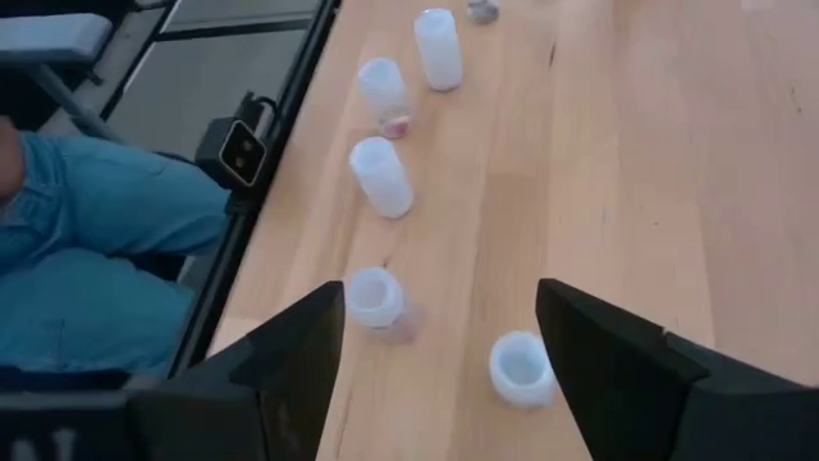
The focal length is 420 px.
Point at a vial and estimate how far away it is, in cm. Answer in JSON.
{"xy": [381, 87], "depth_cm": 31.4}
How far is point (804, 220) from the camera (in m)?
0.254
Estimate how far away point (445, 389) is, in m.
0.258
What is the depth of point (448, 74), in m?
0.355
